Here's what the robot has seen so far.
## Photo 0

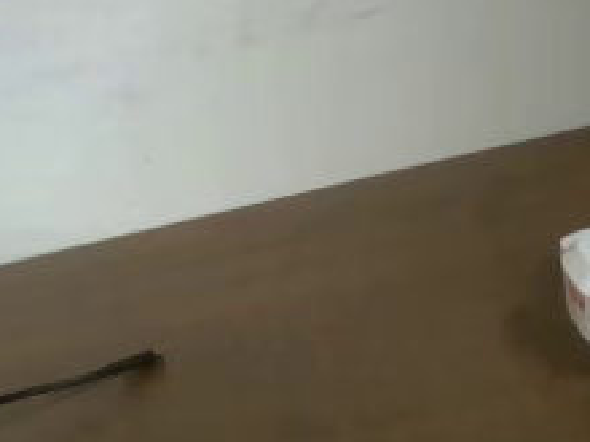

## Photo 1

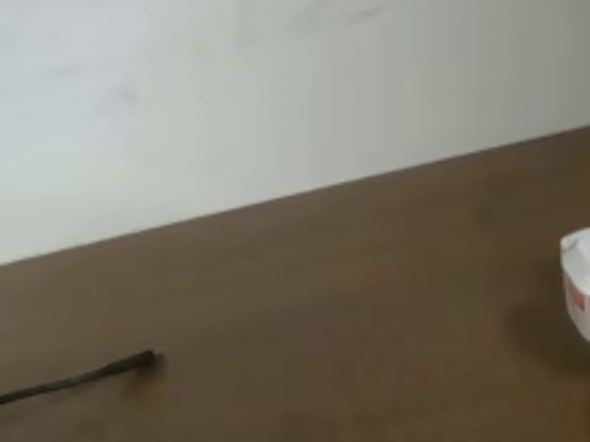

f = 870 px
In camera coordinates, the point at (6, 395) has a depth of forty-eight centimetres.
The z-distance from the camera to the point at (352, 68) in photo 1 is sixty centimetres.
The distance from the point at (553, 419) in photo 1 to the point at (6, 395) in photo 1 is twenty-nine centimetres.
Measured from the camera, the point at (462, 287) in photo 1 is forty-seven centimetres away.
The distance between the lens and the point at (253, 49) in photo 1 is fifty-nine centimetres.
